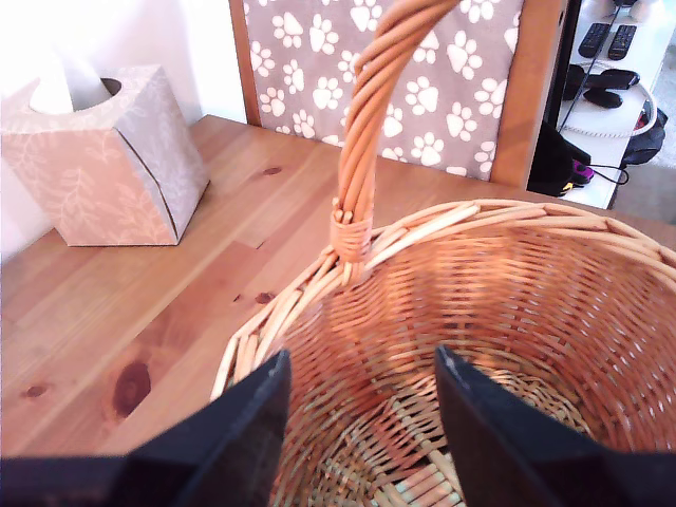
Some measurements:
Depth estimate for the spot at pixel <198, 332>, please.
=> around 389 millimetres
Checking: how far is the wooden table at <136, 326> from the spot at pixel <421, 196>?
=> around 289 millimetres
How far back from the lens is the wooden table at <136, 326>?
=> around 405 millimetres
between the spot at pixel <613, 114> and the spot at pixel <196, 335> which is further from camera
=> the spot at pixel <613, 114>
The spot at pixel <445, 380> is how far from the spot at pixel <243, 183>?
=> around 472 millimetres
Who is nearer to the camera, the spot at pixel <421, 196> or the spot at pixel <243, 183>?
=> the spot at pixel <421, 196>
